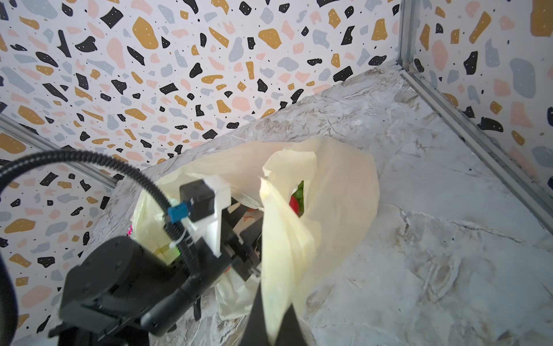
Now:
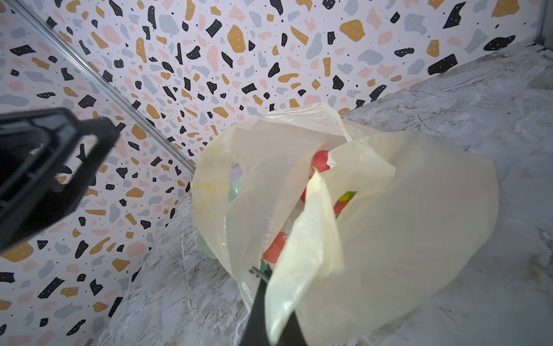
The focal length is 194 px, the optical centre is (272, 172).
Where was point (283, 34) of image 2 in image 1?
[202, 34]
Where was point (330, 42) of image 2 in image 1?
[251, 47]
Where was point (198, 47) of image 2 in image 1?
[92, 37]
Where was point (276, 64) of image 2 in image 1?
[198, 64]
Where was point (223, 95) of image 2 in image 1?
[136, 95]
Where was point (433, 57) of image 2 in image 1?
[336, 67]
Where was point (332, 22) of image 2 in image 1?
[250, 28]
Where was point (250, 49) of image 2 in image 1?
[164, 46]
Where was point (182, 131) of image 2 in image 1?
[84, 137]
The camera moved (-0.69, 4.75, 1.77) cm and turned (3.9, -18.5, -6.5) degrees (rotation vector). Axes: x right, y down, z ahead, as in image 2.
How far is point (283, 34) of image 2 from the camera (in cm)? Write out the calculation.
Same point in image 1: (202, 34)
Lens distortion: small, but non-square pixels can throw off triangulation
Estimated depth ≈ 53.4 cm
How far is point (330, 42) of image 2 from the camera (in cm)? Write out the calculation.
Same point in image 1: (251, 47)
Lens distortion: small, but non-square pixels can throw off triangulation
Estimated depth ≈ 51.9 cm
